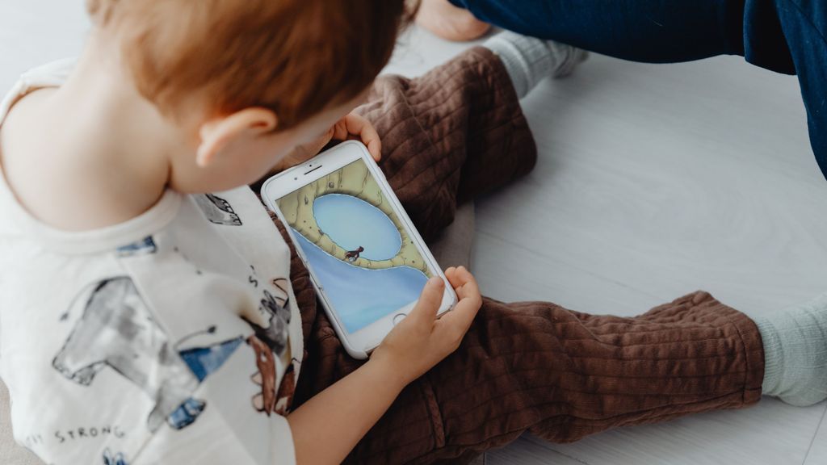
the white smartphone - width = 79 millimeters
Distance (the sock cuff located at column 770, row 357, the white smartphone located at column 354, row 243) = 314 millimeters
